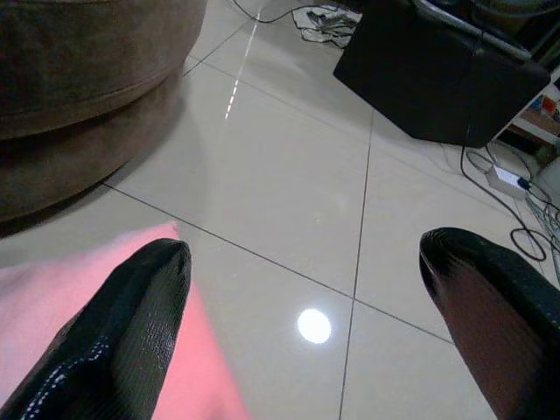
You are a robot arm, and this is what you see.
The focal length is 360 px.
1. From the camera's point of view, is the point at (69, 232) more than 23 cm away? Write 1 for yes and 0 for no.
1
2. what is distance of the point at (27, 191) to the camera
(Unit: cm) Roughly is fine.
47 cm
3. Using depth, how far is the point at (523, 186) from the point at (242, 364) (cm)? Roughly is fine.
114 cm
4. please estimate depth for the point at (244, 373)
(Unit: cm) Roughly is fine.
50 cm
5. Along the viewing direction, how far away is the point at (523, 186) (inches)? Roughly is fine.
47 in
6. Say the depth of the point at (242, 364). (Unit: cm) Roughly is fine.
51 cm
